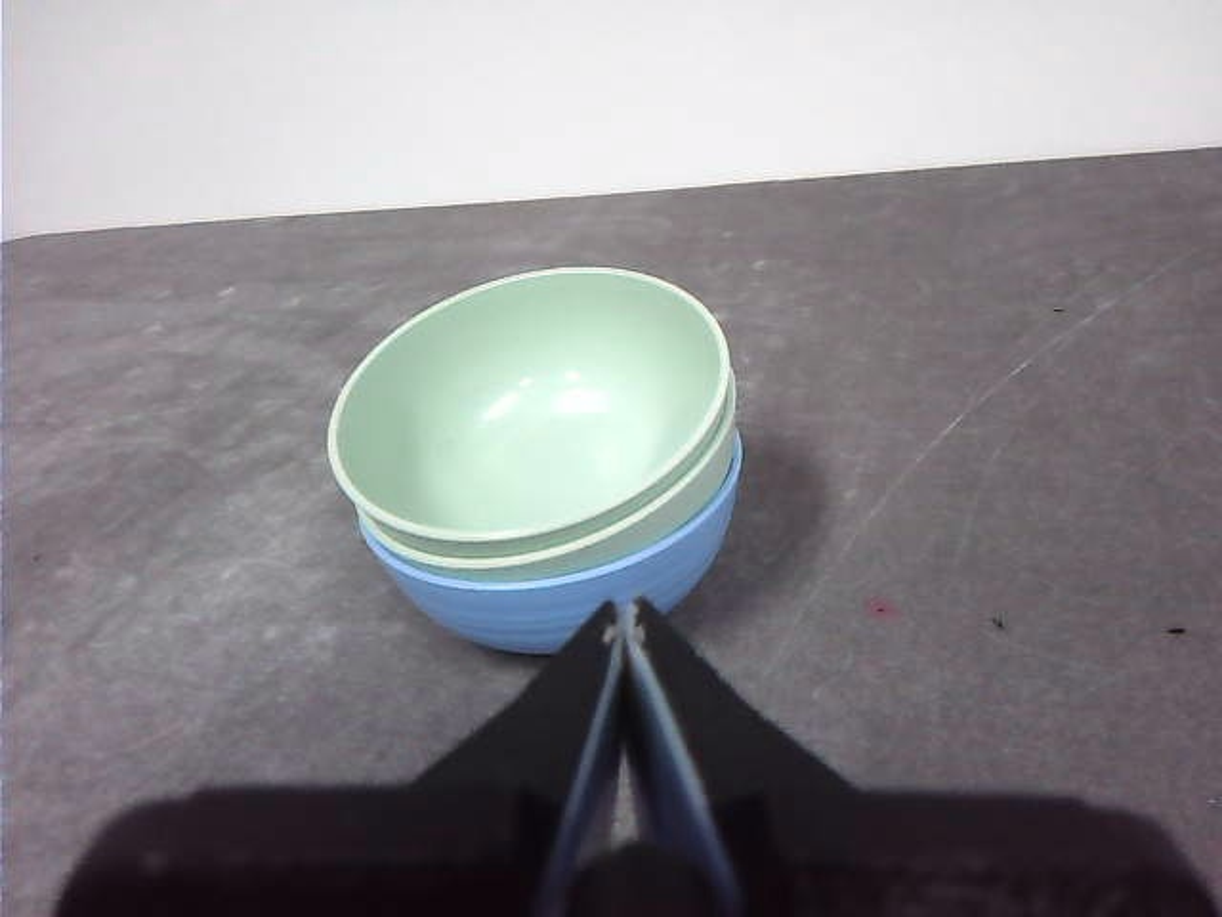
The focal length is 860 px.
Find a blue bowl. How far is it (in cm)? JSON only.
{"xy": [531, 616], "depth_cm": 25.9}
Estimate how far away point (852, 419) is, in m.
0.40
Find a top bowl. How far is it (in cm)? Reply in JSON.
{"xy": [537, 405], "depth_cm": 35.9}
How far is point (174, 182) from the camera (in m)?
0.83
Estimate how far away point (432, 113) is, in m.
0.74
